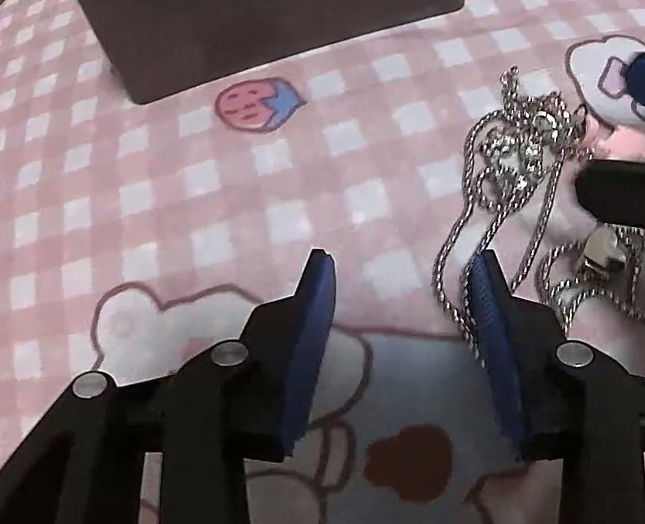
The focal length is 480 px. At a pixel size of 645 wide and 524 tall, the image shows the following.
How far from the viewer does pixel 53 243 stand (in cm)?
14.6

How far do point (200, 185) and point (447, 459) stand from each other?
10.6cm

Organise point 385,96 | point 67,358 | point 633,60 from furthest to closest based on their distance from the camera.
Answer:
point 385,96 > point 67,358 > point 633,60

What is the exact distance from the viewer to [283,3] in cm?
14.3

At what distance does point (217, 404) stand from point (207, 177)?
90 millimetres

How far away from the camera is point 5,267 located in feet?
0.475

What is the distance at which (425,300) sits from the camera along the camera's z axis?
125 millimetres

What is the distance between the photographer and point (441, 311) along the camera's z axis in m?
0.123

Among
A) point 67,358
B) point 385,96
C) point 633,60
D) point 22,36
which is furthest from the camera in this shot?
point 22,36

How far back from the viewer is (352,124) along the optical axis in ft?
0.491

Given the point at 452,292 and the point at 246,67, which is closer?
the point at 452,292

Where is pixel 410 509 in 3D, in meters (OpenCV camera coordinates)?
(0.018, 0.062, 0.105)

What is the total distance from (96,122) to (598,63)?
0.194 m

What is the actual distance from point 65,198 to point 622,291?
0.180 metres

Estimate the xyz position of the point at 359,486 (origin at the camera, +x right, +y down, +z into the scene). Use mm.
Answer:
(7, 56, 109)

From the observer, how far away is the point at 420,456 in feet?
0.361

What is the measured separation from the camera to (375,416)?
116mm

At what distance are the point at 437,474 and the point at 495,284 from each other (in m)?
0.049

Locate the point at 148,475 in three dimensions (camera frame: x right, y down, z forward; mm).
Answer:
(-48, 60, 115)

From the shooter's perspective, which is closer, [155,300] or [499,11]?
[155,300]

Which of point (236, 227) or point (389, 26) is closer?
point (236, 227)

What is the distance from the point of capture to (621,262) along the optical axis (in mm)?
118

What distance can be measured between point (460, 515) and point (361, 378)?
0.142 feet
